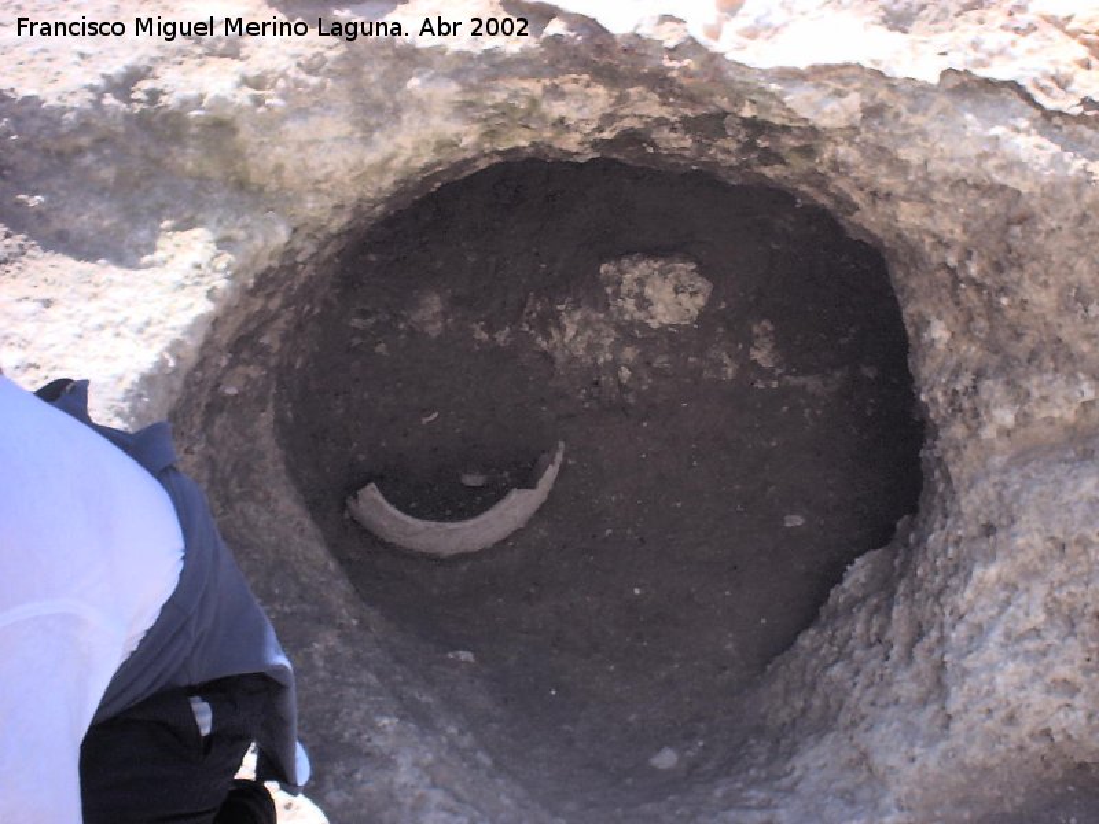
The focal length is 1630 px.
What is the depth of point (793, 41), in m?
2.055
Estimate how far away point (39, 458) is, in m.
1.508
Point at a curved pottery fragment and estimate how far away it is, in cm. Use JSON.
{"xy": [455, 529], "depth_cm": 271.9}
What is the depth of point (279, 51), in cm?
215.0
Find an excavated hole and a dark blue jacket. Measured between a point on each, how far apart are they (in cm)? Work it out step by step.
Excavated hole: at (647, 452), depth ≈ 285.2 cm
Dark blue jacket: at (199, 609), depth ≈ 170.1 cm
Gap in the image plane ≈ 55.2 cm
Depth gap = 285.2 - 170.1 = 115.1 cm
Distance = √(gap in the image plane² + depth gap²) = √(55.2² + 115.1²) = 127.7 cm
